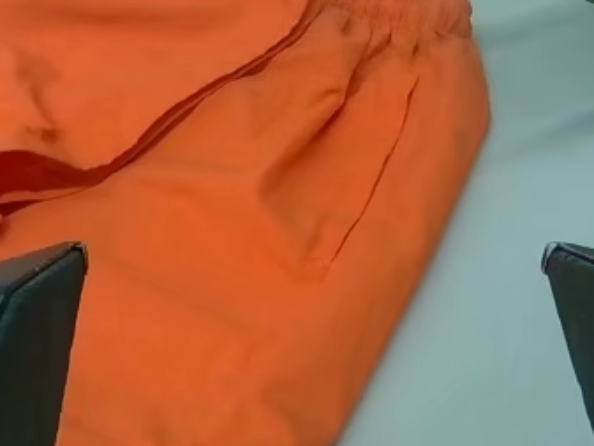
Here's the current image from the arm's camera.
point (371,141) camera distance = 33 cm.
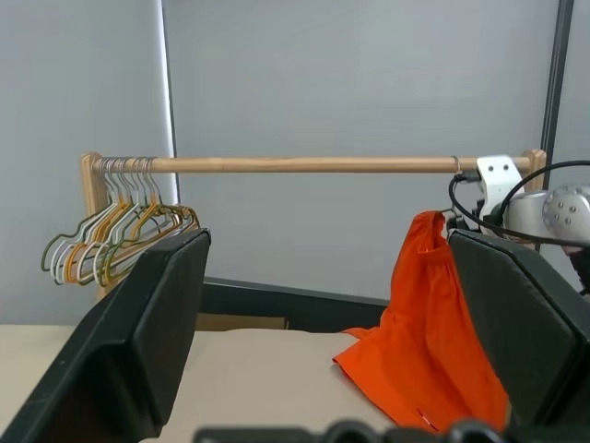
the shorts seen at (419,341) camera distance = 55 cm.
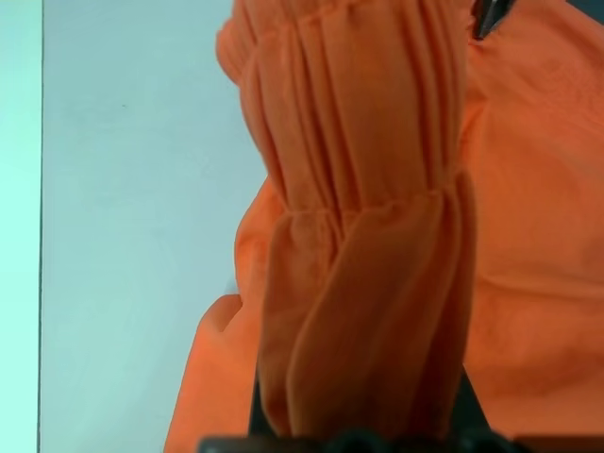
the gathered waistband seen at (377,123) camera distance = 8 cm.
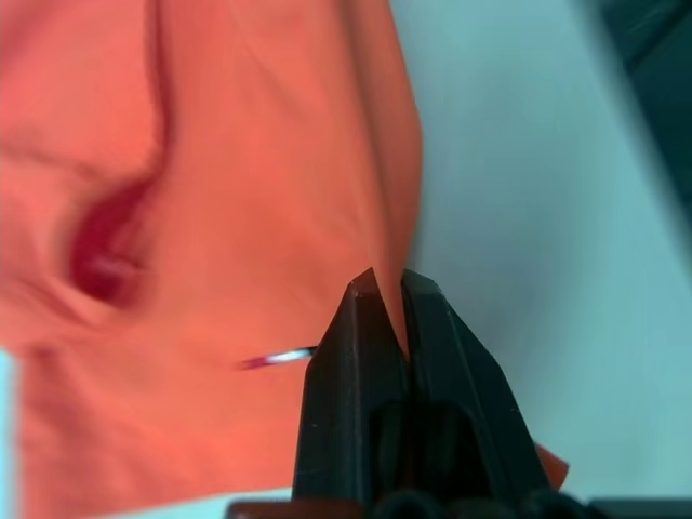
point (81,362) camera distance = 18 cm.
